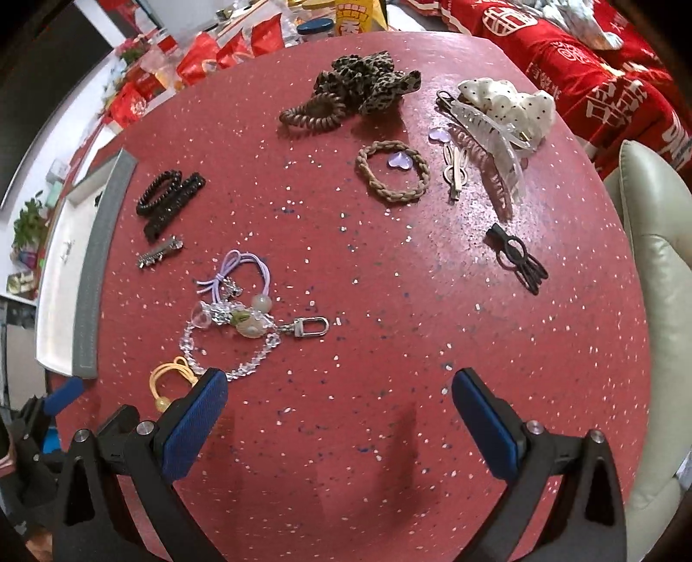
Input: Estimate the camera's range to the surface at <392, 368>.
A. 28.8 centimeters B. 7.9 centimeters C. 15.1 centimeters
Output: C
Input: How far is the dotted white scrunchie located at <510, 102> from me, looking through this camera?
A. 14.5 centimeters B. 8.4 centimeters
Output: A
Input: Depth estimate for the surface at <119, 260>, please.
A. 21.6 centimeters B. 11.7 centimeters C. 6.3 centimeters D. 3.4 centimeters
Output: A
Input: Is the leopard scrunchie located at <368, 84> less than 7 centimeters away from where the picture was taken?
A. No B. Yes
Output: A
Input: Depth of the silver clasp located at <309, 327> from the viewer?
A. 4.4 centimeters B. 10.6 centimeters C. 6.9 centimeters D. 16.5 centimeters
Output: D
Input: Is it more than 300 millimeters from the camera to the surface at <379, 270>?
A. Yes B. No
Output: B
